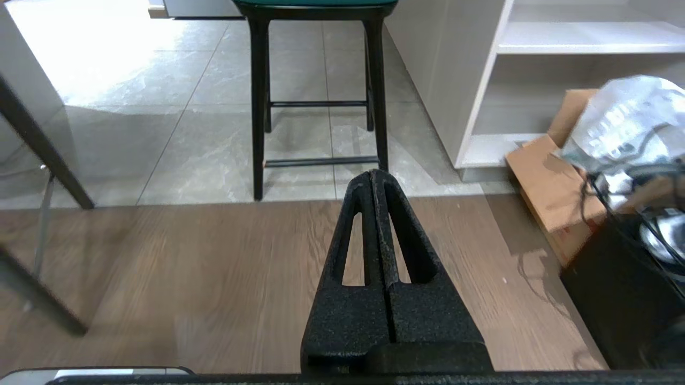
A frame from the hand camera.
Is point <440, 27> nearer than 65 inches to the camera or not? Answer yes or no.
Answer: yes
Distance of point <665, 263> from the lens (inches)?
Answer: 24.2 inches
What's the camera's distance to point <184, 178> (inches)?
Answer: 44.8 inches
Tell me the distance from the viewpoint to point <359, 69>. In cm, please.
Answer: 177.9 centimeters
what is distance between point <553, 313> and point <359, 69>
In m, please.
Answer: 1.393 meters
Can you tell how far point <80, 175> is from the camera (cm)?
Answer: 113.4 centimeters
